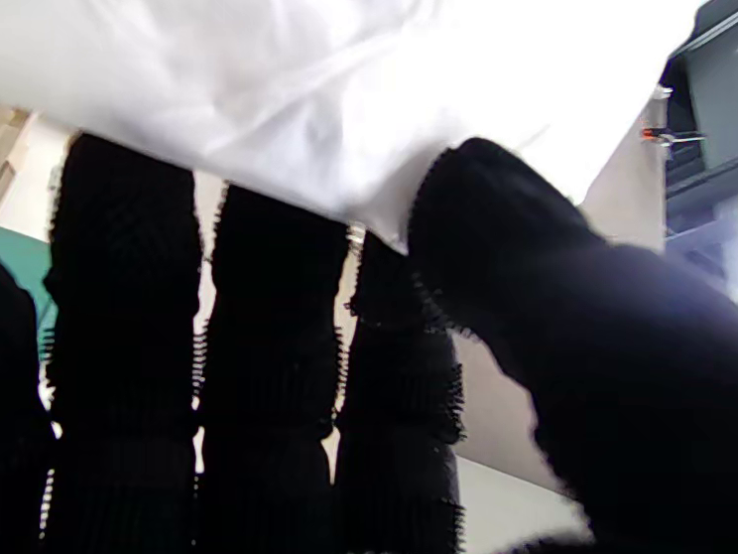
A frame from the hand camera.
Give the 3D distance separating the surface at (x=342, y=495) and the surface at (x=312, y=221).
The actual distance between the surface at (x=342, y=495) and the surface at (x=312, y=221) is close to 5.1 cm.
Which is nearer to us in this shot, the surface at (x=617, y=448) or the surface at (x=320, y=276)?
Of the surface at (x=617, y=448) and the surface at (x=320, y=276), the lower depth value goes to the surface at (x=617, y=448).
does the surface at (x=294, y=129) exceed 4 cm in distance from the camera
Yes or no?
yes
